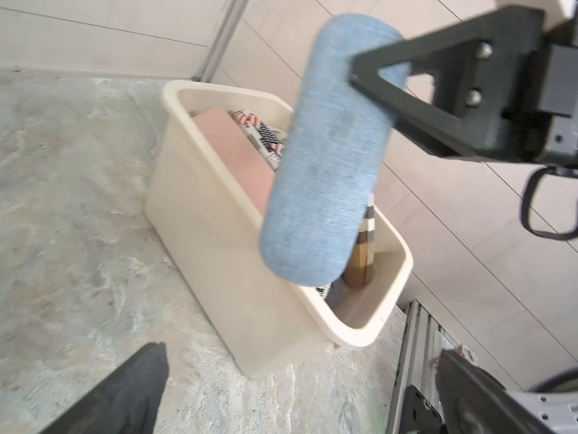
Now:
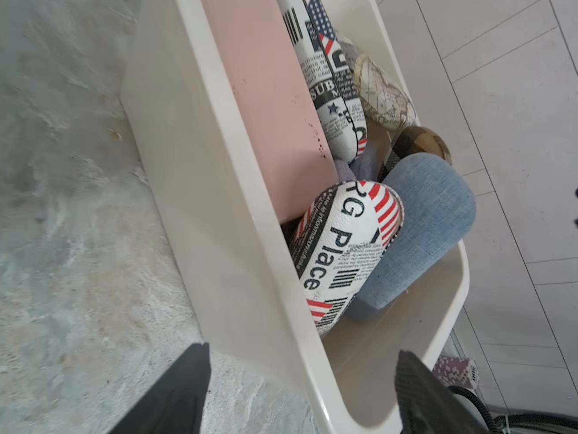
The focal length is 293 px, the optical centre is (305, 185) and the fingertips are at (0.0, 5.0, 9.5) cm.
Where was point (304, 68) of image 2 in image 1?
[267, 162]
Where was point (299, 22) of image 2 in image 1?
[256, 140]
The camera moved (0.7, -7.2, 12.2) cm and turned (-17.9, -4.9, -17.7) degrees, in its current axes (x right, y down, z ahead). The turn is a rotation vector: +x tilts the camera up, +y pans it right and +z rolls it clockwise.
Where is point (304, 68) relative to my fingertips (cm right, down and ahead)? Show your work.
Match in image 1: (267, 162)
Lens distortion: small, but non-square pixels can throw off triangulation
Estimated depth ≈ 21.3 cm
Right of the camera ≈ -0.1 cm
Down from the camera ≈ -7.9 cm
Offset = (right, down, depth) − fingertips = (-0.1, -7.9, 21.3) − (0.0, 5.0, 9.5) = (-0.1, -12.9, 11.8) cm
Is that point where the fingertips would close? no
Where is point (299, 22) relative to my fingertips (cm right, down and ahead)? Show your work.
Match in image 1: (256, 140)
Lens distortion: small, but non-square pixels can throw off triangulation
Estimated depth ≈ 21.4 cm
Right of the camera ≈ -0.4 cm
Down from the camera ≈ -11.2 cm
Offset = (right, down, depth) − fingertips = (-0.4, -11.2, 21.4) − (0.0, 5.0, 9.5) = (-0.4, -16.2, 11.9) cm
Is that point where the fingertips would close? no
